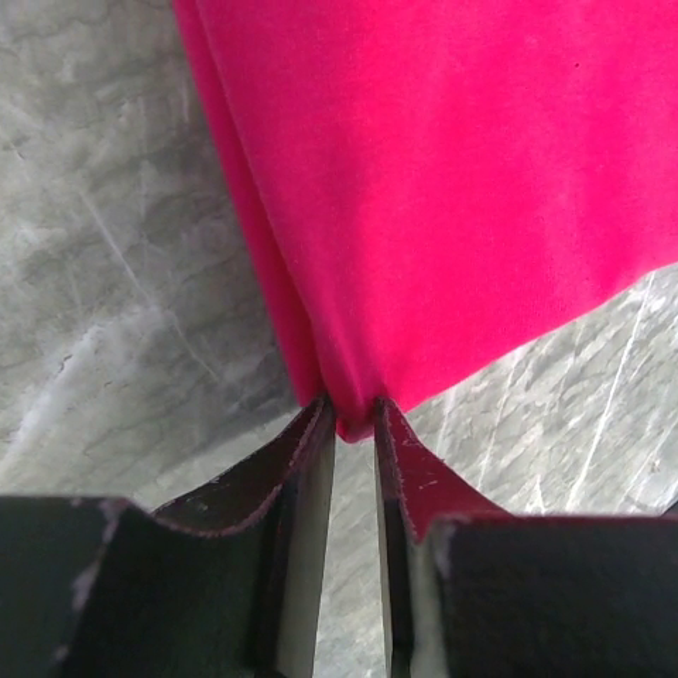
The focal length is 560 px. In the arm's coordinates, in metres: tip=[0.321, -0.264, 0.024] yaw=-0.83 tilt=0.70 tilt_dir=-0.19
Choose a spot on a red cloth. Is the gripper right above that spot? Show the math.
Red cloth: pixel (455, 173)
Spot straight below the gripper: (351, 405)
Error right in the picture ≈ 0.034 m
Error up in the picture ≈ 0.057 m
Picture right, in the arm's axes = (cos(yaw), sin(yaw)) = (cos(-0.83), sin(-0.83)) = (0.675, -0.738)
Picture up, in the arm's axes = (-sin(yaw), cos(yaw)) = (0.738, 0.675)
Move = error right × picture right + error up × picture up = 0.034 × (0.675, -0.738) + 0.057 × (0.738, 0.675) = (0.065, 0.013) m
Target = tip + move = (0.321, -0.264) + (0.065, 0.013) = (0.386, -0.251) m
Length of the move = √(0.065² + 0.013²) = 0.066 m
Lined up (within 0.02 m)? 0.066 ≥ 0.02, so no
